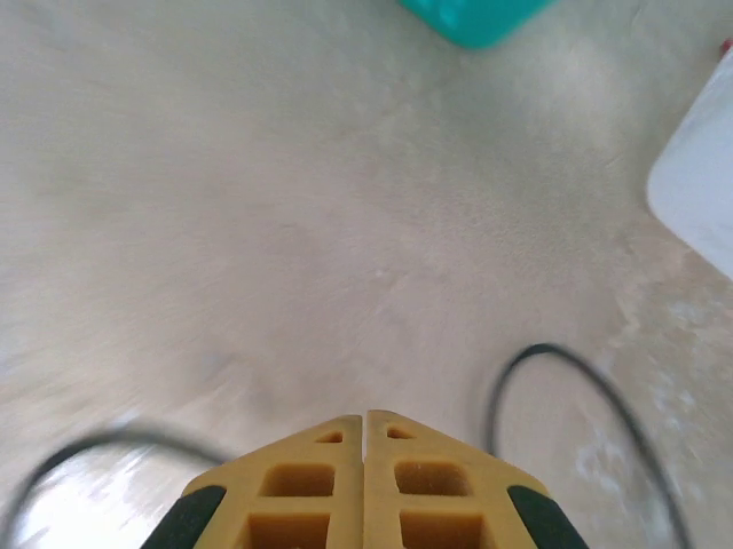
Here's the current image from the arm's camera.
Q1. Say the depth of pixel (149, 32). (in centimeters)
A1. approx. 15.1 centimeters

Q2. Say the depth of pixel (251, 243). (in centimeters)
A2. approx. 14.6 centimeters

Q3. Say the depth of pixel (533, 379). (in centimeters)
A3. approx. 15.4 centimeters

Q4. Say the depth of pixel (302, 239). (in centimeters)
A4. approx. 14.9 centimeters

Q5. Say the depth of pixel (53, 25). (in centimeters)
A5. approx. 14.6 centimeters

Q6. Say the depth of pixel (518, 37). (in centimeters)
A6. approx. 17.1 centimeters

